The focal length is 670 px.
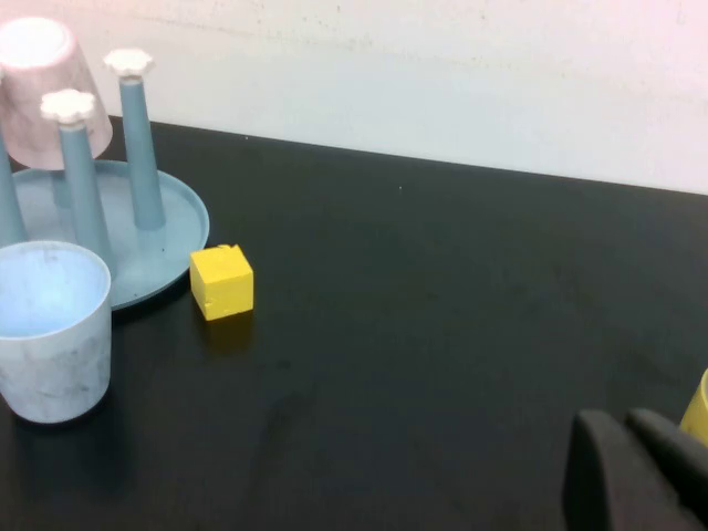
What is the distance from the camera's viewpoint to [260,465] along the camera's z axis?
372 mm

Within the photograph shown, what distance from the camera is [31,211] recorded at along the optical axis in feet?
1.60

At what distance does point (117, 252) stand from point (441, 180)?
29.2cm

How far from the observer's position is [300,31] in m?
0.60

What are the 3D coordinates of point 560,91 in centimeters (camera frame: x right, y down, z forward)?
(19.6, -16.6, 61.4)

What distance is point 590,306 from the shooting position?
19.83 inches

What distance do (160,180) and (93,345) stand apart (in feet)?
0.77

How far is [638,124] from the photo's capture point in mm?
628

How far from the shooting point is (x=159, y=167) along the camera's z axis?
1.877 ft

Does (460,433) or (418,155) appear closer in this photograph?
(460,433)

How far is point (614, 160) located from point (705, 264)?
5.62 inches

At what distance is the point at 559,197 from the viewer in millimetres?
612

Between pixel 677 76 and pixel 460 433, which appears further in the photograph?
pixel 677 76

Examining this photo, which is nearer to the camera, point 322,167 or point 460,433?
point 460,433

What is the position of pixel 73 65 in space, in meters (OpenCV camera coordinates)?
(-0.166, -0.127, 0.412)

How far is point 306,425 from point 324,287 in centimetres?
12.1

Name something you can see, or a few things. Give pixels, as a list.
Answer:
- cup (50, 332)

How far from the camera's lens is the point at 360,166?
2.008 ft
